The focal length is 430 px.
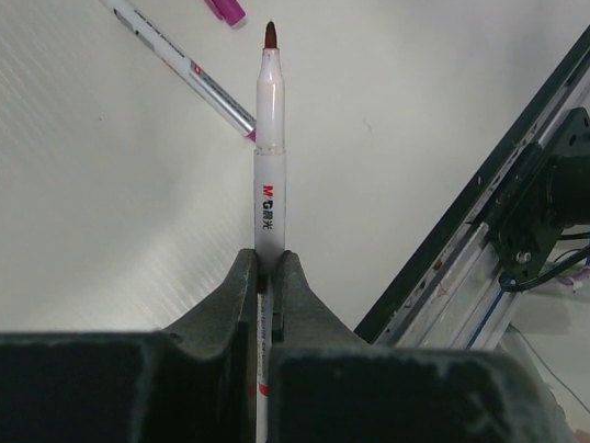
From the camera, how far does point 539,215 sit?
1.258 feet

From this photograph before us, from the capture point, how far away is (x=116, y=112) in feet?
0.668

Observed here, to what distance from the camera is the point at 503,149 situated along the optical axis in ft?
1.280

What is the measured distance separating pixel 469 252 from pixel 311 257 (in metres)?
0.158

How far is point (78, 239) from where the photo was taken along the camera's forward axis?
7.70 inches

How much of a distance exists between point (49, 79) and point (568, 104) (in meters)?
0.470

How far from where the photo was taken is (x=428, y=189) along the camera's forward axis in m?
0.325

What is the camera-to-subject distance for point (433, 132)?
32.8cm

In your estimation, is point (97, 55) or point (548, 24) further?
point (548, 24)

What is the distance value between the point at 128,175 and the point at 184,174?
2.8 cm

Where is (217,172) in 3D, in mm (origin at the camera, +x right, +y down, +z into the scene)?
(-42, -26, 232)

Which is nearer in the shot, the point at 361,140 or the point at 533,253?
the point at 361,140

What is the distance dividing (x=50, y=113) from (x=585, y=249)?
404 millimetres

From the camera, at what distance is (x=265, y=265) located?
13.1cm

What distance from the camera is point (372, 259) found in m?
0.295

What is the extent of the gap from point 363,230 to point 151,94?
6.19 inches

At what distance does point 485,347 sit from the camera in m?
0.359

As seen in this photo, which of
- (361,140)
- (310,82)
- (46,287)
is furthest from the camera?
(361,140)

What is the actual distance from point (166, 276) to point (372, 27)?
0.215 m

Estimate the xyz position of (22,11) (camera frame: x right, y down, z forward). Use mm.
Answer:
(-119, -92, 182)

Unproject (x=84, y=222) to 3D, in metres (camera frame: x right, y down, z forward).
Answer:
(-0.097, 0.000, 0.197)

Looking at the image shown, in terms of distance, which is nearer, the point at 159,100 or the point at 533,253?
the point at 159,100

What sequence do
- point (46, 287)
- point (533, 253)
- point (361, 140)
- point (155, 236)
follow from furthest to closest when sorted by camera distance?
point (533, 253), point (361, 140), point (155, 236), point (46, 287)
